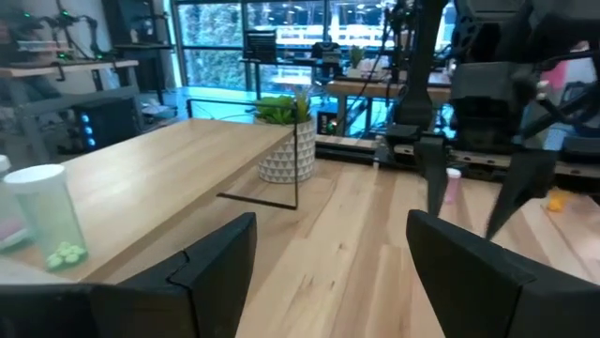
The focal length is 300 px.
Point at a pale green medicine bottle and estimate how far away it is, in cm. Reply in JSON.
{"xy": [36, 183], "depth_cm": 16.6}
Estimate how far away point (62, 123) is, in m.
2.933
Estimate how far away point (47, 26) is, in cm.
297.2
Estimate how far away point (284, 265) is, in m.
0.410
